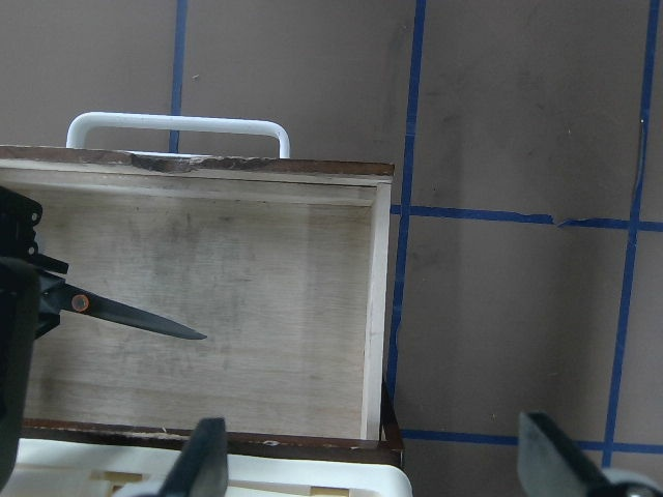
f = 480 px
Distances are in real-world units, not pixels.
| point-to-point distance pixel 327,440–pixel 468,110 | 13.8 inches |
| pixel 393,123 to pixel 556,170 dist | 6.8 inches |
| pixel 468,110 depth estimate | 19.2 inches |
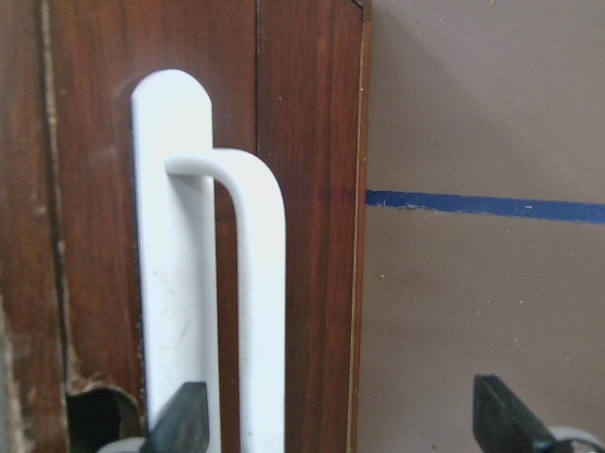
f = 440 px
| point-to-point distance pixel 434,319–pixel 558,113 | 5.1 inches |
| pixel 549,314 to pixel 128,264 dist | 8.3 inches |
| pixel 480,233 depth estimate | 9.5 inches |
